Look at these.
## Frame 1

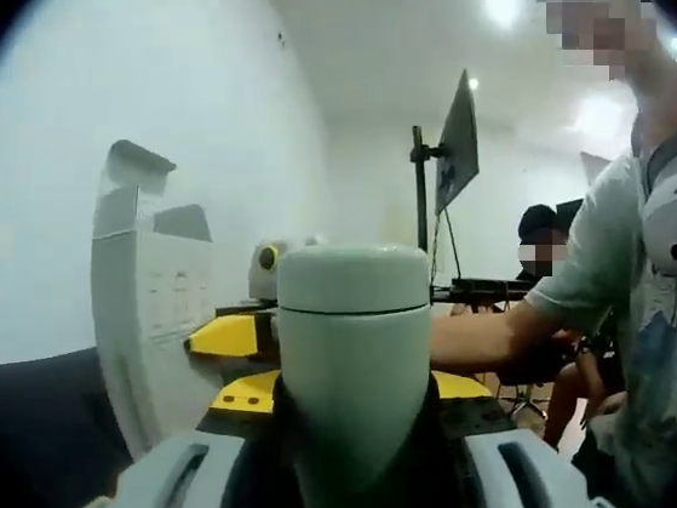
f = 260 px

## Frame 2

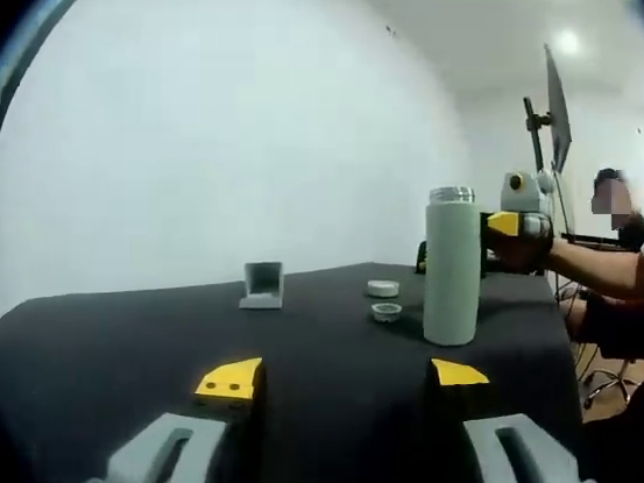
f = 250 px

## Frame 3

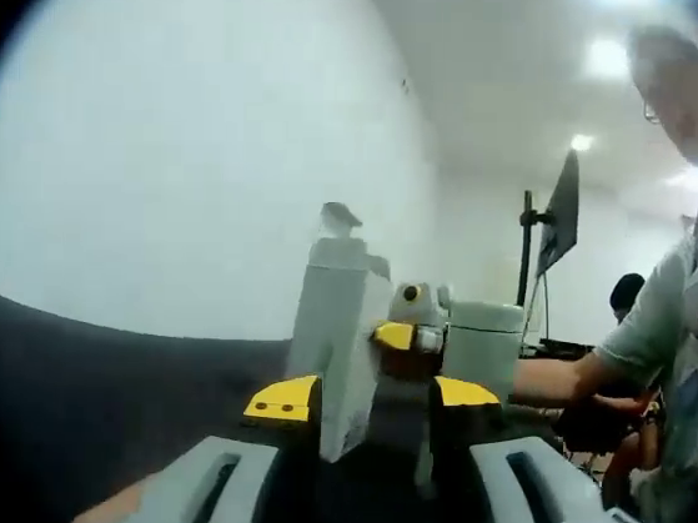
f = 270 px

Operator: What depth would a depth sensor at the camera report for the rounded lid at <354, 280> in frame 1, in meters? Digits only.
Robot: 0.072
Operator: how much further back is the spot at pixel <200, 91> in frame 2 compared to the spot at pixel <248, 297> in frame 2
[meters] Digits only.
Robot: 0.114
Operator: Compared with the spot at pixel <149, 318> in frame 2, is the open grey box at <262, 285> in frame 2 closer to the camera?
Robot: no
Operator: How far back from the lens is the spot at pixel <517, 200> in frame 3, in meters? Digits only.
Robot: 2.101
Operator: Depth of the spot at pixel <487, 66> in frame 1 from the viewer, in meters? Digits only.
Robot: 1.332
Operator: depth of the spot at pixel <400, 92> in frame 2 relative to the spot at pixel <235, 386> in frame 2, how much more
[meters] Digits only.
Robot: 1.117
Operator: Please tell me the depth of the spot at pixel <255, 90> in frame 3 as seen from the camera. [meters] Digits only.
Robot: 0.543
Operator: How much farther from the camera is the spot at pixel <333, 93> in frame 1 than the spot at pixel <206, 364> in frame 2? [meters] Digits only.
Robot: 1.737
